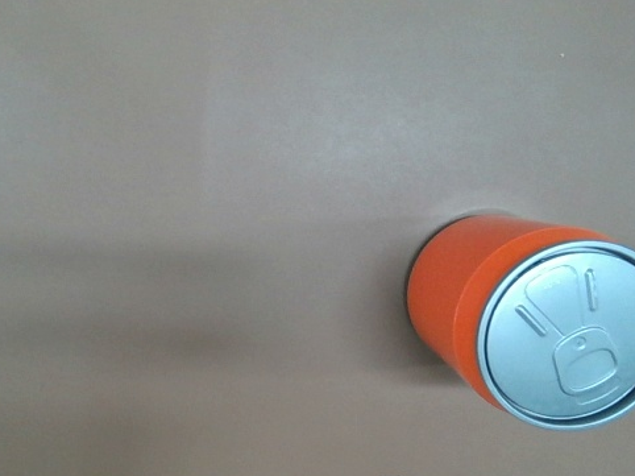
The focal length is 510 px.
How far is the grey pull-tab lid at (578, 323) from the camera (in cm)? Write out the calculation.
Real size: about 16.4 cm
Opposite edges: (578, 241), (578, 427)
Size in pixels = 427 - 241 = 186 px
Depth = focal length * real size / size in pixels = 510 * 16.4 / 186 = 45.0 cm
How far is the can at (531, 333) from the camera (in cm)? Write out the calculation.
Real size: about 16.6 cm
Opposite edges: (496, 405), (585, 228)
Size in pixels = sqrt((585 - 496)^2 + (405 - 228)^2) = 198 px
Depth = focal length * real size / size in pixels = 510 * 16.6 / 198 = 42.8 cm
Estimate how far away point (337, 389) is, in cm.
65.6
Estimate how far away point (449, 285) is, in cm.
48.9
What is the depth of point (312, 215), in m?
0.607
